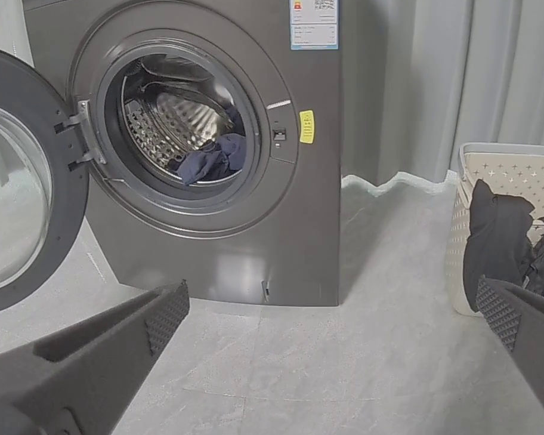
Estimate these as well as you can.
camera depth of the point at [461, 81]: 842mm
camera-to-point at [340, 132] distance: 463mm
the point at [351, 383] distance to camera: 621mm
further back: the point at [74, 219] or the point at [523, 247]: the point at [74, 219]
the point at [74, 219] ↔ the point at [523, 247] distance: 831mm
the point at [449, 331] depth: 659mm
